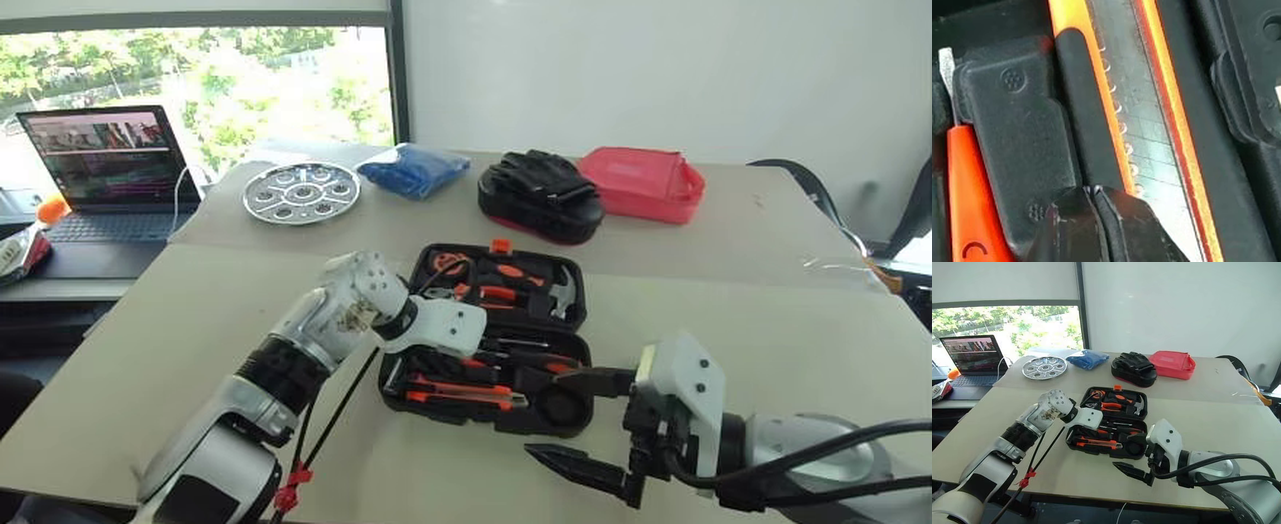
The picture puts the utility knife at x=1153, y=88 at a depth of 110 mm.
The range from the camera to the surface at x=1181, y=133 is 107 mm.
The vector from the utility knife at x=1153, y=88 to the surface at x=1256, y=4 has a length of 26 mm.
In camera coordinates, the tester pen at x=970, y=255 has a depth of 103 mm.
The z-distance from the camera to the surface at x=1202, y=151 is 107 mm.
